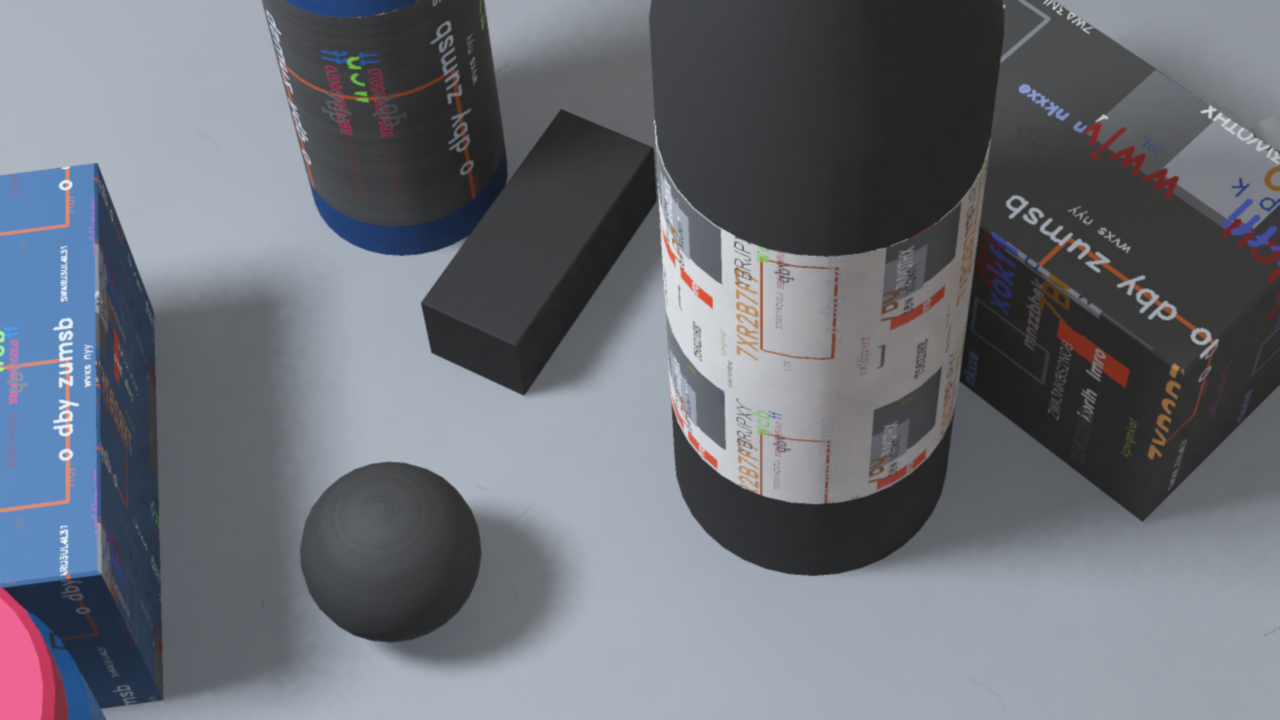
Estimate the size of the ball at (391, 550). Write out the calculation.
True size ~ 4.7 cm
Edge pixels: (327, 616), (454, 488)
Apparent size = sqrt((454 - 327)**2 + (616 - 488)**2) = 180 px
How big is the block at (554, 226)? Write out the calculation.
True size ~ 8.3 cm
Edge pixels: (460, 366), (619, 133)
Apparent size = sqrt((619 - 460)**2 + (366 - 133)**2) = 282 px
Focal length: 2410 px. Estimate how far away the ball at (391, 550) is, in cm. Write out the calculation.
Depth = focal length * true size / apparent size = 2410 * 4.7 / 180 = 62.9 cm
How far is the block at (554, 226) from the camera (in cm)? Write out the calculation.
Depth = focal length * true size / apparent size = 2410 * 8.3 / 282 = 70.9 cm
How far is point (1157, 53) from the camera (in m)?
0.744
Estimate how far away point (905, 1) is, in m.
0.480
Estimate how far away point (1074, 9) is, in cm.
75.5
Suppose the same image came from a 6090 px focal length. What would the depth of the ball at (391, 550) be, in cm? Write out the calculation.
Depth = focal length * true size / apparent size = 6090 * 4.7 / 180 = 159.0 cm
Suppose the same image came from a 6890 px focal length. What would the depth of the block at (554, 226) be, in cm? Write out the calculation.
Depth = focal length * true size / apparent size = 6890 * 8.3 / 282 = 202.8 cm
